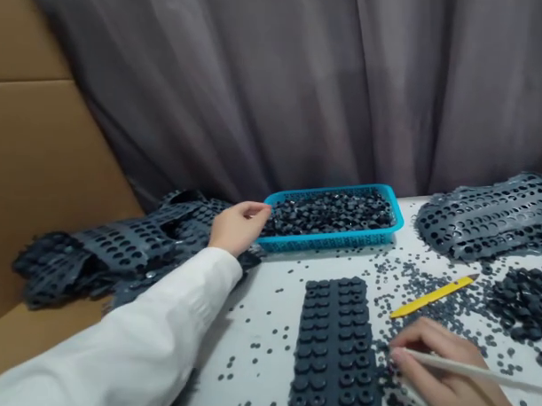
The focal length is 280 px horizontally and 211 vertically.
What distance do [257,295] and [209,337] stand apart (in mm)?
79

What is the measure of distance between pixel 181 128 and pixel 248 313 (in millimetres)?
459

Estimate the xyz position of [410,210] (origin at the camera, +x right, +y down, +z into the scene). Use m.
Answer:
(0.303, 0.029, 0.570)

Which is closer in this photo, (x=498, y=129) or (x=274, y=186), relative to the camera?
(x=498, y=129)

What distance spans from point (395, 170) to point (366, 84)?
0.837ft

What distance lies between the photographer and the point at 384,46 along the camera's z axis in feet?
1.197

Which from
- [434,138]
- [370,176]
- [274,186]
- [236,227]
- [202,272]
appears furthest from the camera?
[274,186]

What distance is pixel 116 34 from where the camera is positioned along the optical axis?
20.01 inches

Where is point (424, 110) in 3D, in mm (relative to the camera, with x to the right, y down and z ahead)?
(289, -231, 448)

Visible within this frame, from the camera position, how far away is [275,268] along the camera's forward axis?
0.525 m

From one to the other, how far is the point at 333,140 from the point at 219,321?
0.418 metres

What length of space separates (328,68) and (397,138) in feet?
0.731

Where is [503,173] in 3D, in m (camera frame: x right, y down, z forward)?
(0.528, -0.075, 0.522)

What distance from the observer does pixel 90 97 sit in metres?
0.634

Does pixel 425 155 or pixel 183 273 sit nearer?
pixel 183 273

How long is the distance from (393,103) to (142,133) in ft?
1.803

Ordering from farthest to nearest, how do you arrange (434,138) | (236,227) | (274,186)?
(274,186)
(434,138)
(236,227)

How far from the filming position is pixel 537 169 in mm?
483

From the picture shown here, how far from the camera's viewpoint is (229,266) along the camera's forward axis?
368mm

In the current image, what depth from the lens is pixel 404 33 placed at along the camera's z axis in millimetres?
346

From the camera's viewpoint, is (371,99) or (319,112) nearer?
(371,99)

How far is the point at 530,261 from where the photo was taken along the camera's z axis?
369mm

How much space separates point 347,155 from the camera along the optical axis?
553mm
